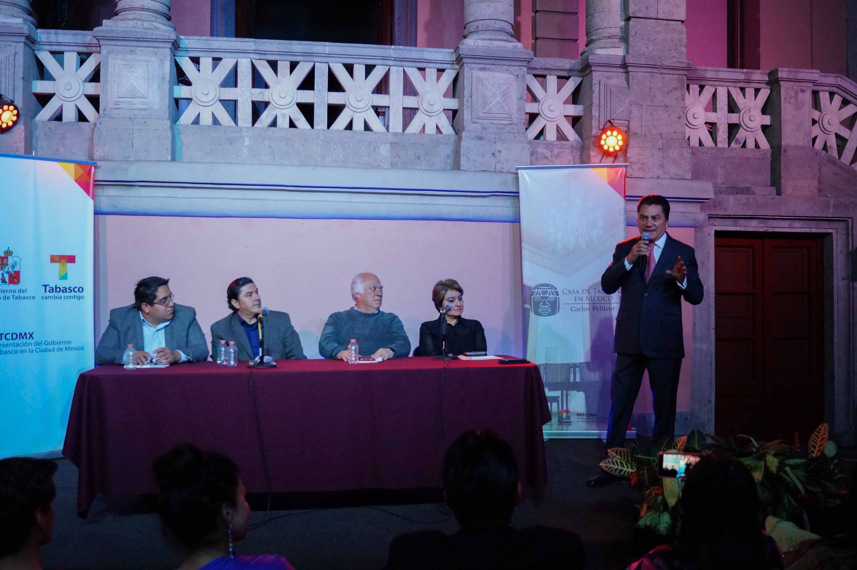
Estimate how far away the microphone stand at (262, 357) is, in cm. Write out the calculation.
Endpoints: (262, 313), (254, 367)
True size ≈ 27.7 cm
Size in pixels = √((262 - 254)² + (367 - 313)²) = 55 px
Focal length ≈ 780 px
Depth = focal length · true size / size in pixels = 780 · 27.7 / 55 = 392.8 cm
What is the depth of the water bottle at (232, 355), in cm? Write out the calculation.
Endpoints: (232, 340), (232, 366)
True size ≈ 14.6 cm
Size in pixels = 366 - 340 = 26 px
Depth = focal length · true size / size in pixels = 780 · 14.6 / 26 = 438.0 cm
